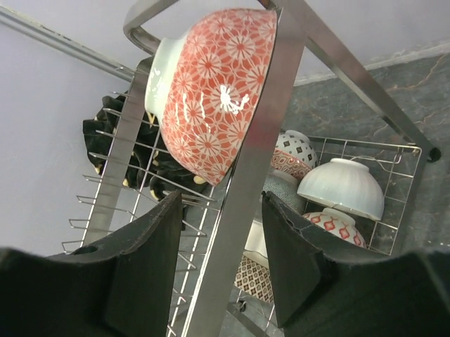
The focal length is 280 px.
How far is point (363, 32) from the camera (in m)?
0.435
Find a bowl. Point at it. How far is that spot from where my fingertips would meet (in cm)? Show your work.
Where the fingertips would meet: at (221, 200), depth: about 14.9 cm
Bowl: at (342, 185), depth: about 35.5 cm
Forward = object depth - fingertip depth = 35.5 - 14.9 = 20.6 cm
Right of the fingertips: about 15.5 cm
Down from the fingertips: about 0.4 cm
Distance = sqrt(forward^2 + right^2 + down^2) = sqrt(20.6^2 + 15.5^2 + 0.4^2) = 25.8 cm
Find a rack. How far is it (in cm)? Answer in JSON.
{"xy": [221, 214], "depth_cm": 16.9}
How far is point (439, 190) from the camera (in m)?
0.390
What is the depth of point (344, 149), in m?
0.507
